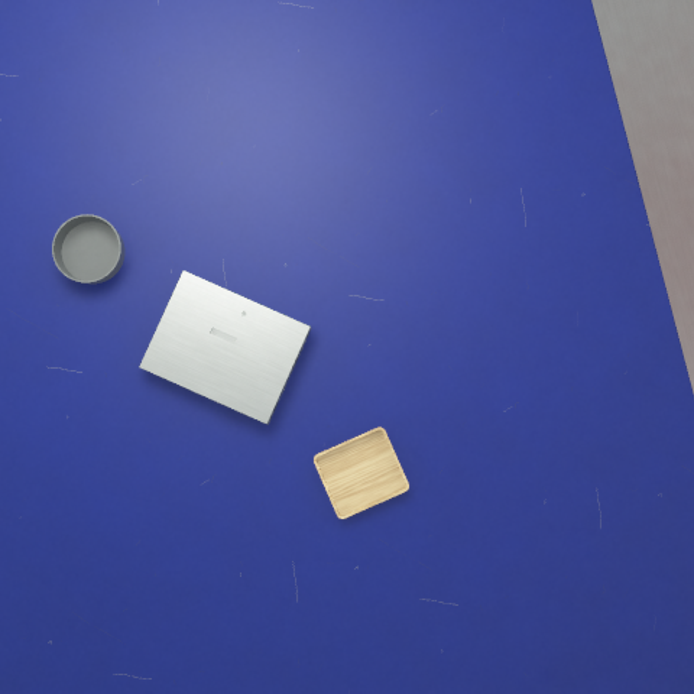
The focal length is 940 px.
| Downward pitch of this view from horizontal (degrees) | 87 |
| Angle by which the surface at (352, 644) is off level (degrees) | 0 |
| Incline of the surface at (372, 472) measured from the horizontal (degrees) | 0 |
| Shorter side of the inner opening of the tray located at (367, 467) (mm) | 66 |
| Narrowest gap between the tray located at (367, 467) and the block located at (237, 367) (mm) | 58 |
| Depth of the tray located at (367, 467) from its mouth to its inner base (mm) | 8 |
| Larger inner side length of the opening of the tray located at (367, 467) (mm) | 74 |
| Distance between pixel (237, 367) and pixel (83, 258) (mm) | 201 |
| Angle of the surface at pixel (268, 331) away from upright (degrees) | 90 |
